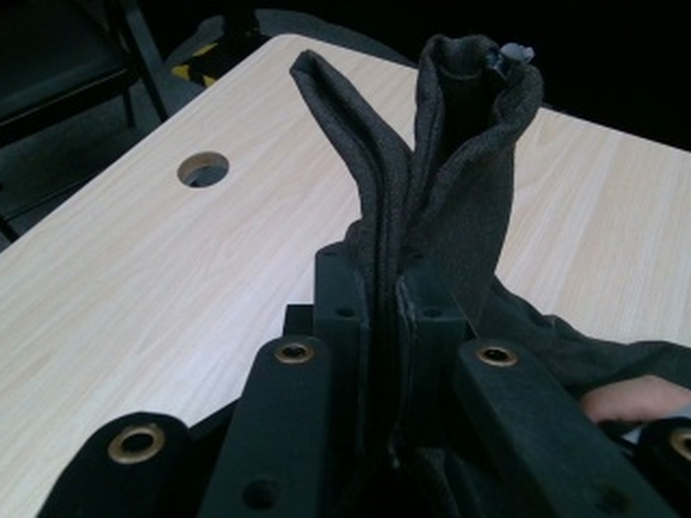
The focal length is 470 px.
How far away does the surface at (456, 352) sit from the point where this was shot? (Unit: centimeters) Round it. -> 7 cm
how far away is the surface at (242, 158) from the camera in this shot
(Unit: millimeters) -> 453 mm
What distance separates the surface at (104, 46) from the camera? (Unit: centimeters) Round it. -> 97 cm
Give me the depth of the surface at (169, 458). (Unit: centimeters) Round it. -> 5 cm
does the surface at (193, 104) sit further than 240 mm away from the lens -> yes
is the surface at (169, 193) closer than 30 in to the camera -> yes
